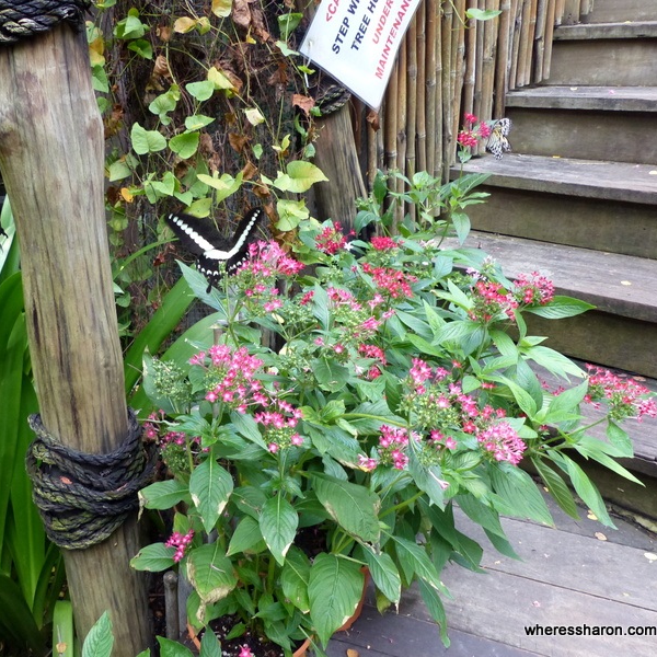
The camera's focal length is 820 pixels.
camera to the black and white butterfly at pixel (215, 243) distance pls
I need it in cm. The camera is 116.2 cm from the black and white butterfly at pixel (215, 243).
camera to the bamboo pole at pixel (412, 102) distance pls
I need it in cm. The camera is 174.1 cm from the bamboo pole at pixel (412, 102).
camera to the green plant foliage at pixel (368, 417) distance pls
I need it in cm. The camera is 99.7 cm from the green plant foliage at pixel (368, 417).
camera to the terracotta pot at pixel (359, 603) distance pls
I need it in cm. The camera is 120.7 cm from the terracotta pot at pixel (359, 603).
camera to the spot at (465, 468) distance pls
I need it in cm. The camera is 96.2 cm from the spot at (465, 468).
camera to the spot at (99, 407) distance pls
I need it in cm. The camera is 111.0 cm from the spot at (99, 407).
